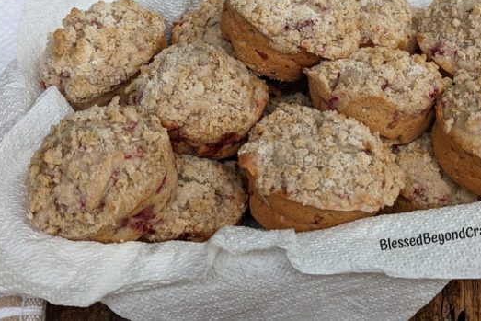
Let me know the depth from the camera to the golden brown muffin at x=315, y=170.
44.6 cm
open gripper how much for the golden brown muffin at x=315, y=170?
7.3 cm
